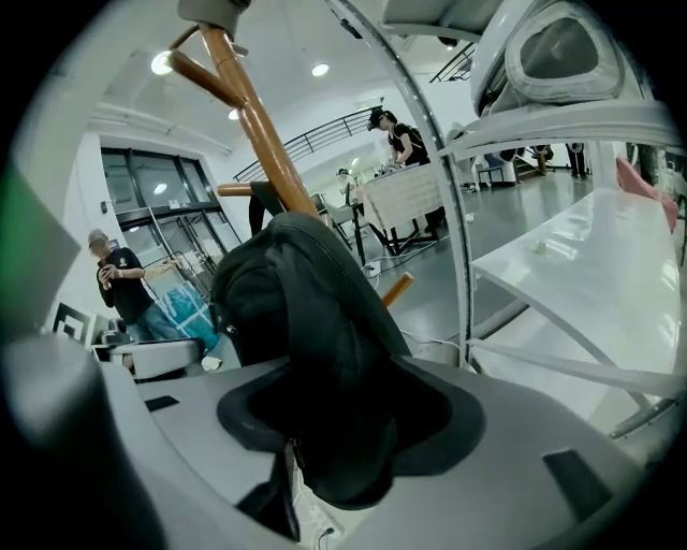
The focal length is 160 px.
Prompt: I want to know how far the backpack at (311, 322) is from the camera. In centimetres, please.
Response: 10 centimetres

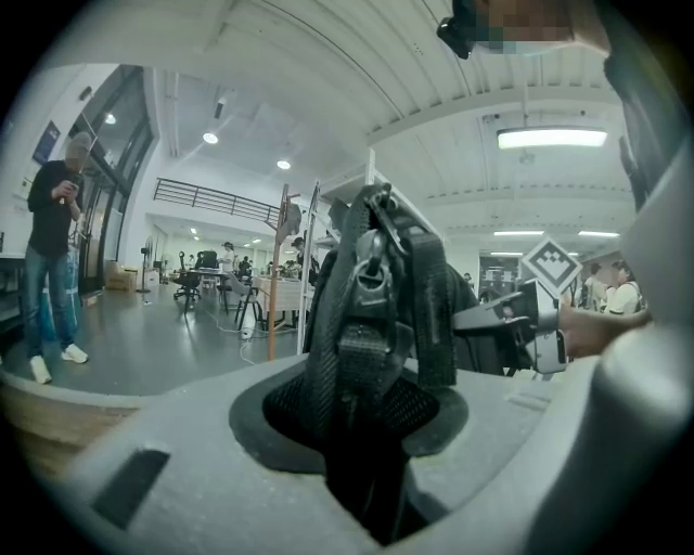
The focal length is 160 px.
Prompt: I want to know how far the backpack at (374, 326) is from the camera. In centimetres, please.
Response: 7 centimetres

